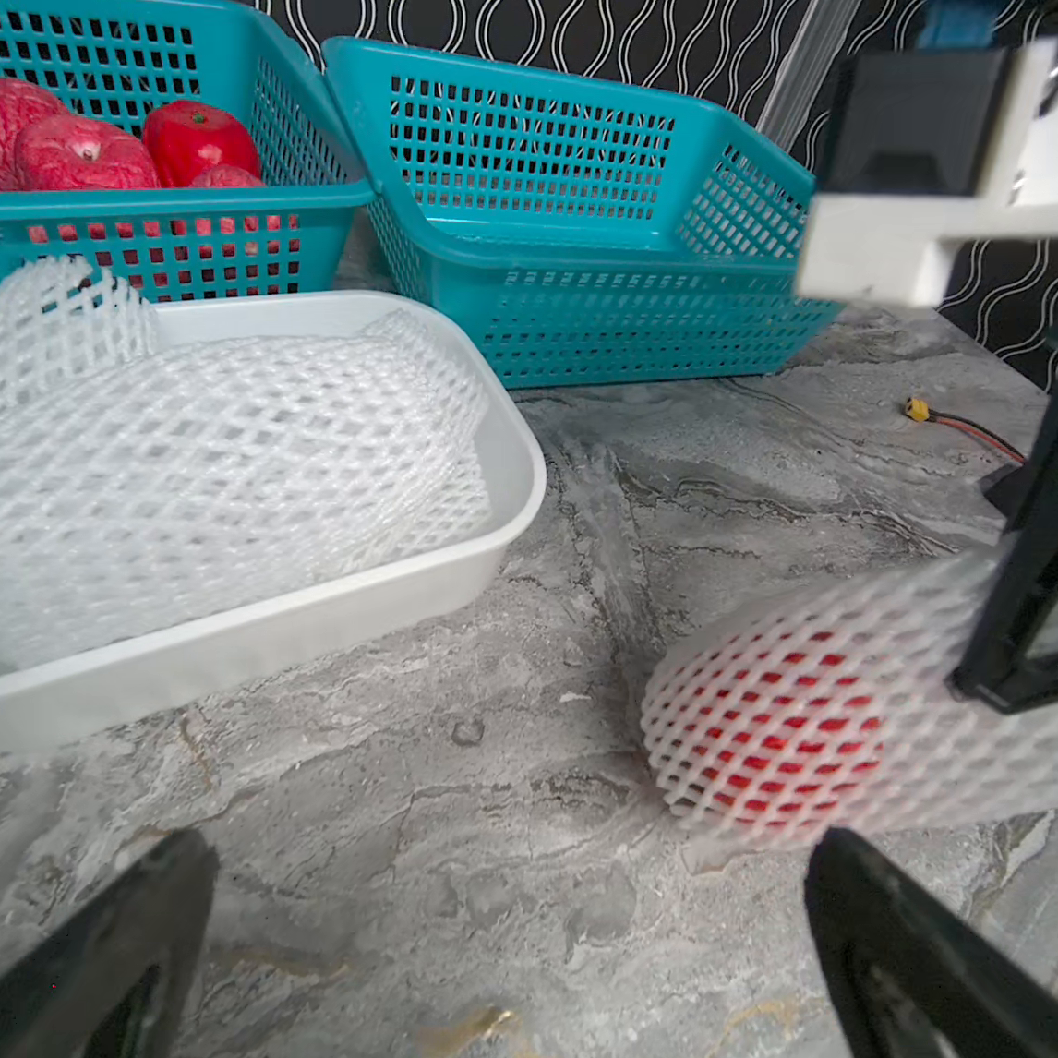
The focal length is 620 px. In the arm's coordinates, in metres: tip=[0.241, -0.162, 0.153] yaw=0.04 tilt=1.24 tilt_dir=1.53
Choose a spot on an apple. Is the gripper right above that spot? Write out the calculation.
Apple: at (775, 741)
Where the gripper would land: (413, 1015)
Gap right in the image: about 0.091 m
Gap up in the image: about 0.053 m
Image right, in the arm's axes = (cos(yaw), sin(yaw)) = (cos(0.04), sin(0.04)) = (0.999, 0.040)
Image up, in the arm's axes = (-sin(yaw), cos(yaw)) = (-0.040, 0.999)
Move = gap right * image right + gap up * image up = 0.091 * (0.999, 0.040) + 0.053 * (-0.040, 0.999) = (0.089, 0.057) m
Goal = tip + move = (0.241, -0.162) + (0.089, 0.057) = (0.330, -0.105) m
Distance to move = sqrt(0.089^2 + 0.057^2) = 0.106 m
Lined up (within 0.02 m)? 0.106 >= 0.02, so no
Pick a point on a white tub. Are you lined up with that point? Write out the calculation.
White tub: at (180, 672)
Where the gripper would land: (413, 1015)
Gap right in the image: about -0.092 m
Gap up in the image: about 0.080 m
Image right, in the arm's axes = (cos(yaw), sin(yaw)) = (cos(0.04), sin(0.04)) = (0.999, 0.040)
Image up, in the arm's axes = (-sin(yaw), cos(yaw)) = (-0.040, 0.999)
Move = gap right * image right + gap up * image up = -0.092 * (0.999, 0.040) + 0.080 * (-0.040, 0.999) = (-0.095, 0.076) m
Goal = tip + move = (0.241, -0.162) + (-0.095, 0.076) = (0.146, -0.086) m
Distance to move = sqrt((-0.095)^2 + 0.076^2) = 0.122 m
Lined up (within 0.02 m)? 0.122 >= 0.02, so no
